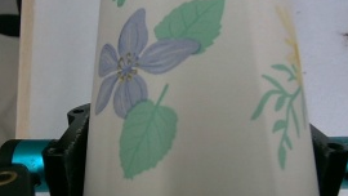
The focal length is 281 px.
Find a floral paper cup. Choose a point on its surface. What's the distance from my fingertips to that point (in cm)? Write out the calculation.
Where the fingertips would meet: at (182, 157), depth ≈ 11.2 cm
Floral paper cup: at (197, 142), depth ≈ 6.6 cm
Ahead = object depth - fingertip depth = 6.6 - 11.2 = -4.6 cm
Right of the fingertips ≈ 0.0 cm
Down from the fingertips ≈ -0.7 cm
Distance = sqrt(ahead^2 + right^2 + down^2) = sqrt((-4.6)^2 + 0.0^2 + (-0.7)^2) = 4.7 cm
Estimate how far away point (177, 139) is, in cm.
6.6
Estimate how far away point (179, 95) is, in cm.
6.8
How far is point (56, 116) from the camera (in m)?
0.213
